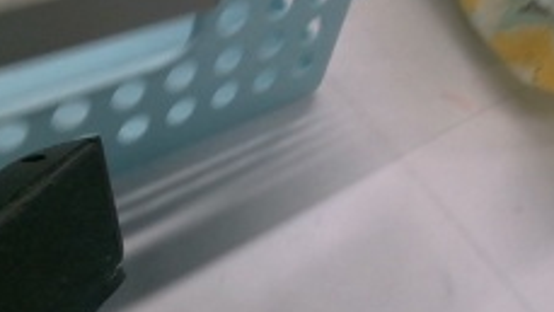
Please give distance of pixel column 390, row 112 from the basket wall at pixel column 228, row 71. (in cm) Answer in JSON.
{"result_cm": 7.5}

Report the depth difference of pixel column 535, row 151 with respect to the basket wall at pixel column 228, row 71. (in cm) Answer in JSON.
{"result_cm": 4.4}

need distance pixel column 347, row 165 to pixel column 535, row 151
(in cm) Answer in JSON.
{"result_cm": 8.1}

